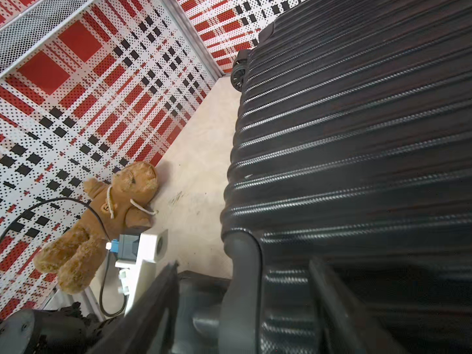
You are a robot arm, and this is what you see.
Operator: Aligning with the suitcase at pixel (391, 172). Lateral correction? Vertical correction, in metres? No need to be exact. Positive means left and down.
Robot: -0.09, -0.02
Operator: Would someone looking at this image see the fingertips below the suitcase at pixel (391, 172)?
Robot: yes
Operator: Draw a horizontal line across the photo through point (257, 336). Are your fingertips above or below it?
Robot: above
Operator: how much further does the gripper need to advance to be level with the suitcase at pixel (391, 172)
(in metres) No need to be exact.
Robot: 0.05
